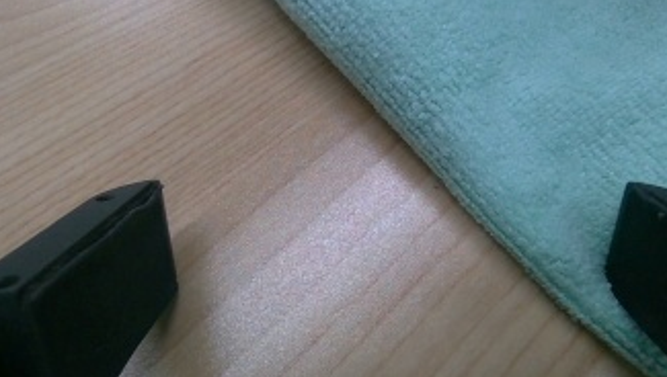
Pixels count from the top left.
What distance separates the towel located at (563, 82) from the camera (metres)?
around 0.101 metres
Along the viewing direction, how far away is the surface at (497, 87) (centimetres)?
around 9.9 centimetres
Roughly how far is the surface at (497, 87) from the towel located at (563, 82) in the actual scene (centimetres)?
around 1.7 centimetres
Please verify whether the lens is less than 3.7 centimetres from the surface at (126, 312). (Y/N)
N
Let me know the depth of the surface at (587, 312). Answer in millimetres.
around 82 millimetres
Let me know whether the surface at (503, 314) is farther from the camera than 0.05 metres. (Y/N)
Y
